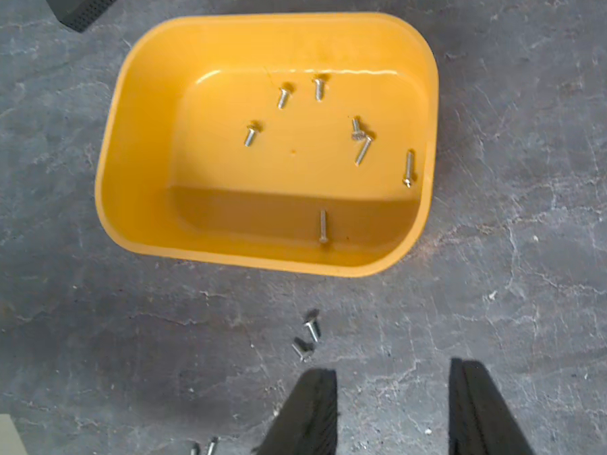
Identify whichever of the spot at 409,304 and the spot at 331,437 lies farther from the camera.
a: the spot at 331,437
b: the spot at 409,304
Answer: b
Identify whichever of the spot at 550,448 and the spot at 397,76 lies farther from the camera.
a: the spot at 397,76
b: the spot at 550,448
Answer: a
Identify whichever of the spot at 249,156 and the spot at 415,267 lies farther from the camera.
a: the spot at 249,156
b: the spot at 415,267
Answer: a
